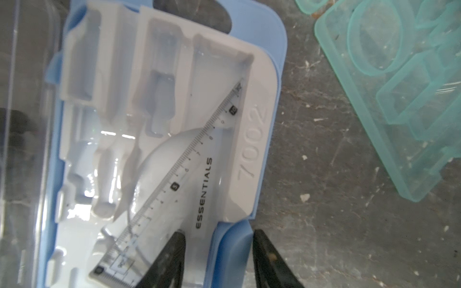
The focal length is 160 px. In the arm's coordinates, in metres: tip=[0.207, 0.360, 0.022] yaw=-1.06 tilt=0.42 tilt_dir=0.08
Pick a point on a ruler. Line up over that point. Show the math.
Ruler: pixel (122, 267)
Spot straight below the gripper: (223, 236)
Gap right in the image ≈ -0.054 m
Gap up in the image ≈ -0.008 m
Image right, in the arm's axes = (cos(yaw), sin(yaw)) = (cos(-1.06), sin(-1.06)) = (0.489, -0.872)
Image up, in the arm's axes = (-sin(yaw), cos(yaw)) = (0.872, 0.489)
Move = gap right × image right + gap up × image up = -0.054 × (0.489, -0.872) + (-0.008) × (0.872, 0.489) = (-0.033, 0.043) m
New position = tip + move = (0.207, 0.360) + (-0.033, 0.043) = (0.174, 0.403) m
Distance to move = √((-0.033)² + 0.043²) = 0.054 m
Already lined up (within 0.02 m)? 0.054 ≥ 0.02, so no
